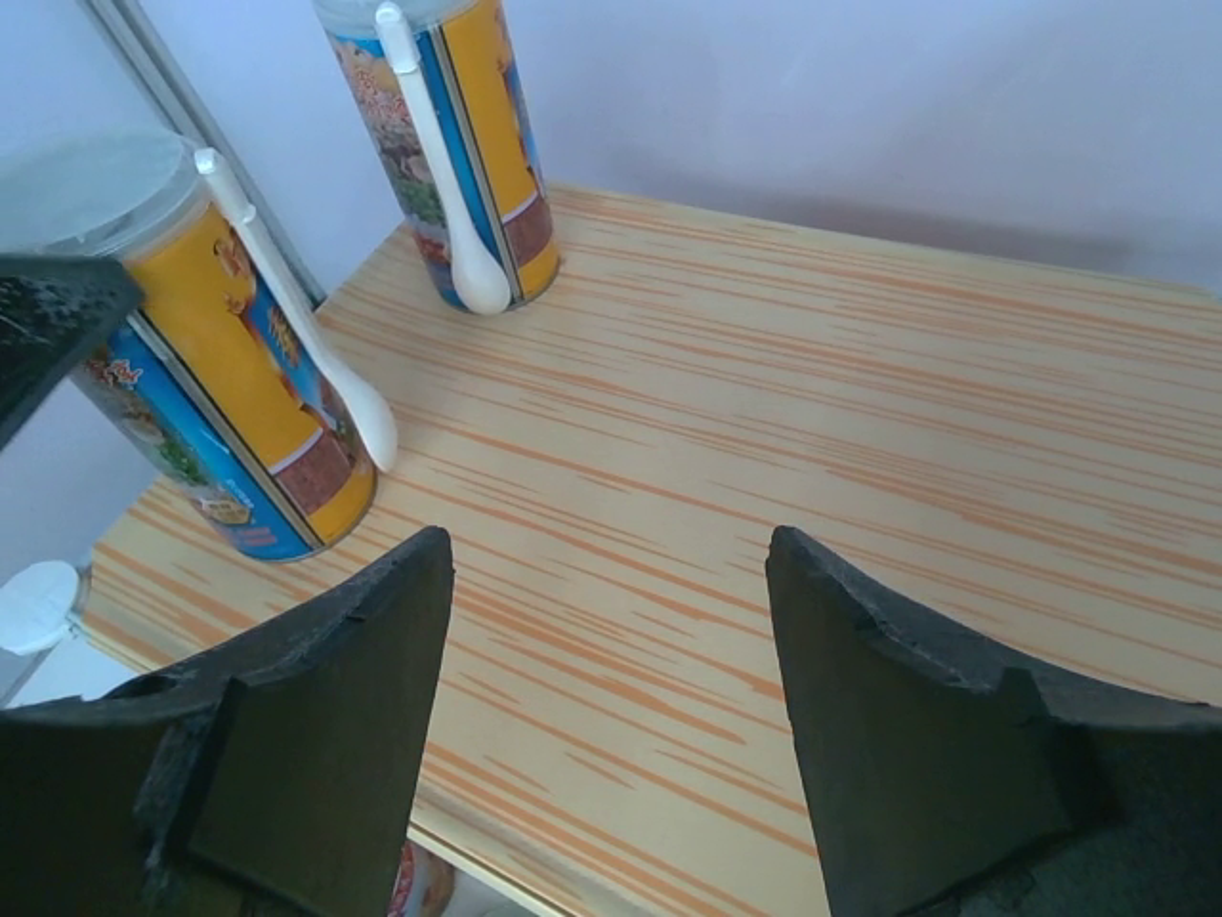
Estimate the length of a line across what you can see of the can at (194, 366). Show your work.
True size ≈ 15.0 cm
Edges: (63, 143), (304, 555)
Size in the image = √((304 - 63)² + (555 - 143)²) = 477 px
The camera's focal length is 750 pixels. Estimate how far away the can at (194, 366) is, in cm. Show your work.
Depth = focal length · true size / size in the image = 750 · 15.0 / 477 = 23.6 cm
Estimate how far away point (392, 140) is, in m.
0.288
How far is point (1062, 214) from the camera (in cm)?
47.4
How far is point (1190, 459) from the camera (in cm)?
25.5
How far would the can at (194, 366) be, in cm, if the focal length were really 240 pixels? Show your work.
Depth = focal length · true size / size in the image = 240 · 15.0 / 477 = 7.5 cm
